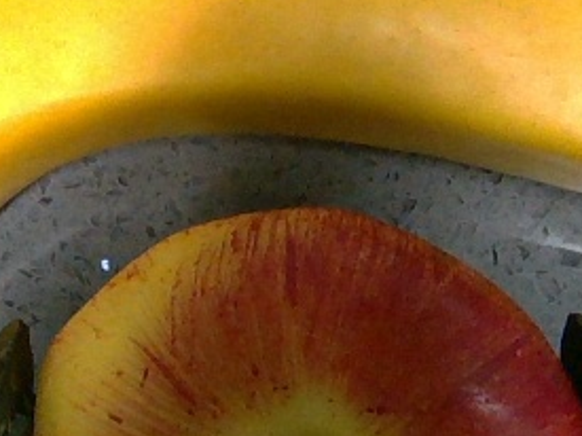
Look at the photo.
Depth of the spot at pixel column 426, row 335 from the viewer? Answer in cm.
Answer:
The depth is 8.4 cm.
between the spot at pixel column 159, row 15 and the spot at pixel column 352, row 337 which is further from camera
Answer:
the spot at pixel column 159, row 15
Along the viewing direction, how far away is the spot at pixel column 475, row 166? Answer in cm.
Answer:
14.3 cm from the camera.
How far off is the spot at pixel column 159, row 15 from the spot at pixel column 358, row 41? Answer in cm.
Answer:
I get 3.0 cm.
Is the spot at pixel column 32, row 424 less than 3 cm from the camera? Answer yes or no.
Answer:
no
Please determine how far apart the spot at pixel column 32, row 424 and the spot at pixel column 352, row 337 are. Answer in cm.
Answer:
My estimate is 3.3 cm.
Report the point-to-point distance between the spot at pixel column 426, row 335 and the spot at pixel column 96, row 56. Answer in cm.
Answer:
7.1 cm
Camera distance of the spot at pixel column 358, row 41? Answer in cm.
Answer:
Around 12.4 cm.
